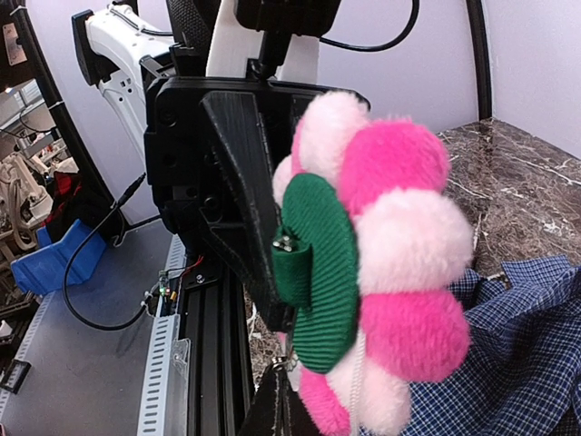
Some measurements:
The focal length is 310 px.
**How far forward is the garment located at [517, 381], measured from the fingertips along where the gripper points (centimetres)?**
3.4

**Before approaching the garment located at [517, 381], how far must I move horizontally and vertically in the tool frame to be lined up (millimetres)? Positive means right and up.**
[+175, -93]

